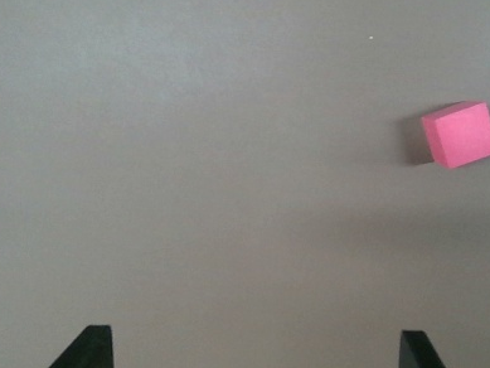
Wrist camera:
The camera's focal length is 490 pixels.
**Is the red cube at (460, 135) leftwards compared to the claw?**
No

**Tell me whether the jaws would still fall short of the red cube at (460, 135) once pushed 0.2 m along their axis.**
Yes

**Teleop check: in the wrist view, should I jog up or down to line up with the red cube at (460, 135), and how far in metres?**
It's 0.070 m up.

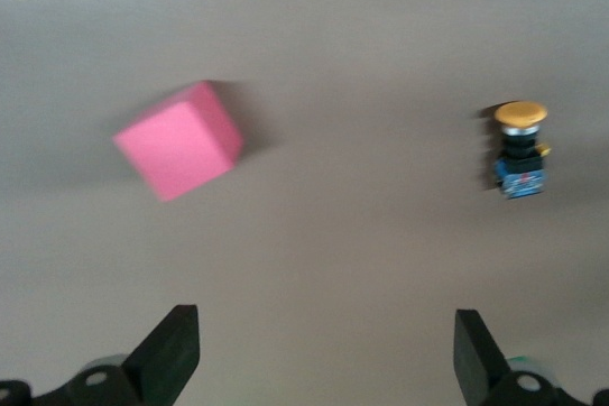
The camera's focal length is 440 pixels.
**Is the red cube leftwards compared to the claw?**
Yes

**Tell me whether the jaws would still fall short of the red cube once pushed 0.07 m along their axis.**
Yes

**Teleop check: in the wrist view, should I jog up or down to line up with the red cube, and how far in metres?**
It's 0.069 m up.

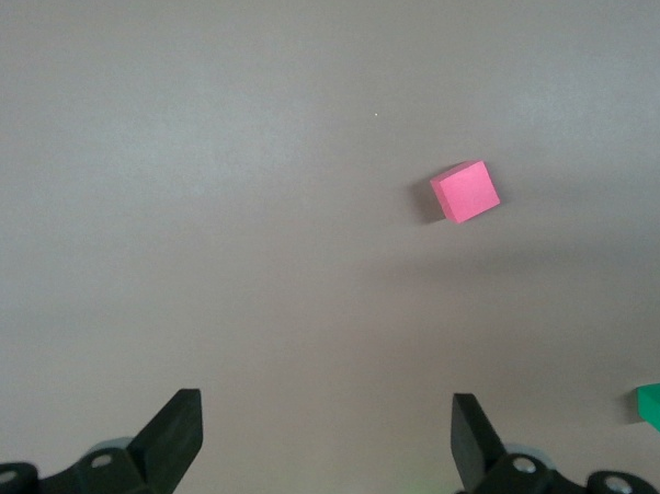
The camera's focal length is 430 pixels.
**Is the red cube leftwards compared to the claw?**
No

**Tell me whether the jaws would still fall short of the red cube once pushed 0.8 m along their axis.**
No

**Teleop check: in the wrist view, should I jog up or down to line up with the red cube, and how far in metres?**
It's 0.111 m up.

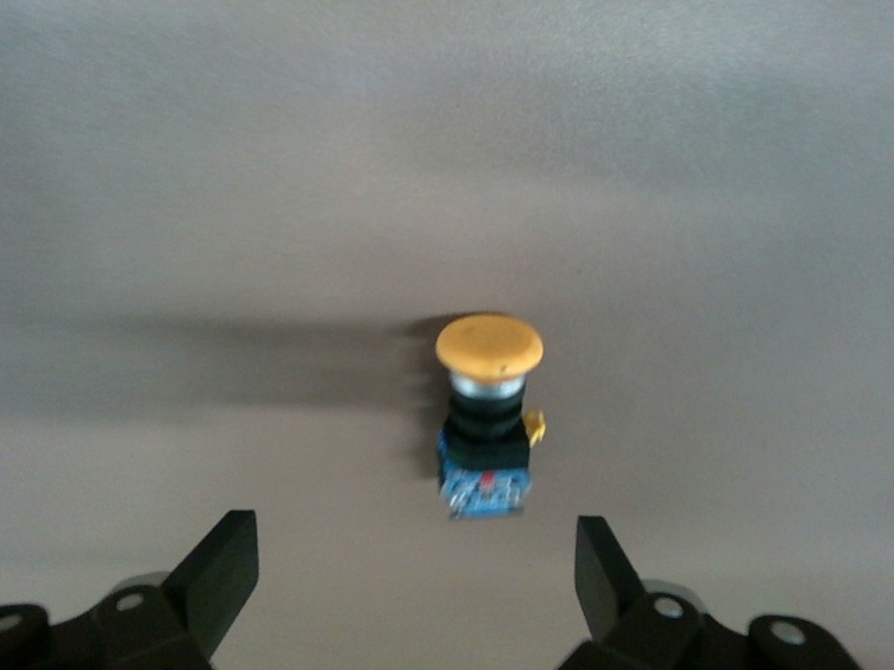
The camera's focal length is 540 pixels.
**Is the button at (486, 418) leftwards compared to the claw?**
No

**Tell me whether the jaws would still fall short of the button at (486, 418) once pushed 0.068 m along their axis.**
No

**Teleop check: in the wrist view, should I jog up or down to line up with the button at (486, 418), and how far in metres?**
It's 0.029 m up.

